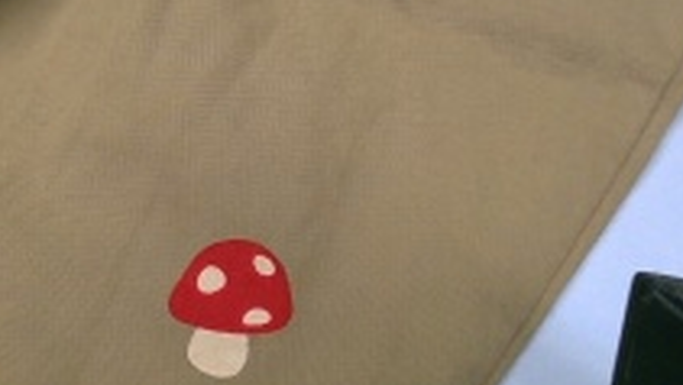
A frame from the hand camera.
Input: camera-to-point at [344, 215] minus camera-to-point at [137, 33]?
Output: About -2.6 cm.
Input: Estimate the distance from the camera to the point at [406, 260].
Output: Approximately 14.7 cm.
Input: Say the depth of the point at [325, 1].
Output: I'd estimate 19.1 cm.
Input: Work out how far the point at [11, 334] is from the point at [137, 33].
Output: Straight line: 8.6 cm.
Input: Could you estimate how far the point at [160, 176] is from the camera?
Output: It's roughly 15.3 cm from the lens.
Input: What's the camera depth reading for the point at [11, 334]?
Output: I'd say 12.7 cm.
